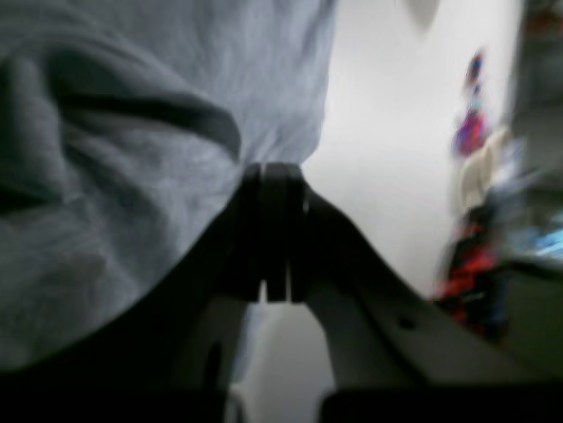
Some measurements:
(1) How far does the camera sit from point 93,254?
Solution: roughly 146 mm
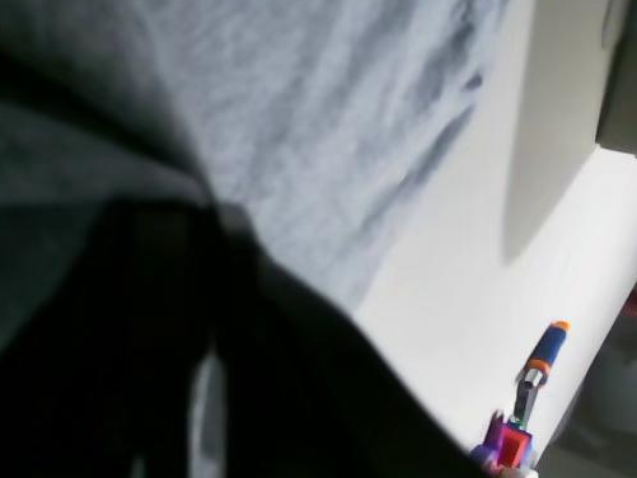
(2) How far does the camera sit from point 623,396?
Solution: roughly 3150 mm
